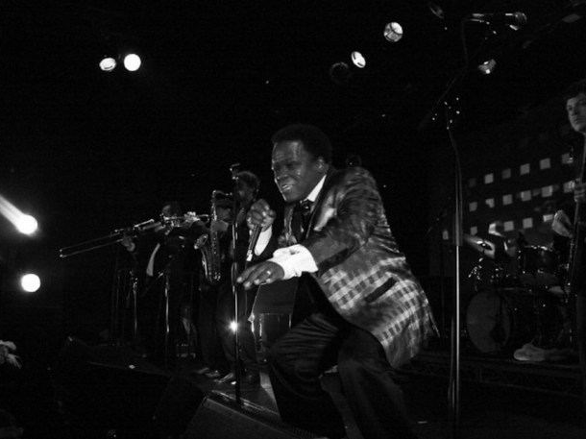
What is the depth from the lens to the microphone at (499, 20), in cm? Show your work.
Edges: (466, 20), (527, 20)
Actual size across the view ~ 30.7 cm
Size in the image = 527 - 466 = 61 px
Focal length ~ 570 px
Distance = focal length * actual size / size in the image = 570 * 30.7 / 61 = 286.9 cm
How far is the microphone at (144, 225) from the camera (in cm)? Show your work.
Edges: (132, 229), (156, 221)
Actual size across the view ~ 36.9 cm
Size in the image = sqrt((156 - 132)**2 + (229 - 221)**2) = 25 px
Distance = focal length * actual size / size in the image = 570 * 36.9 / 25 = 841.3 cm
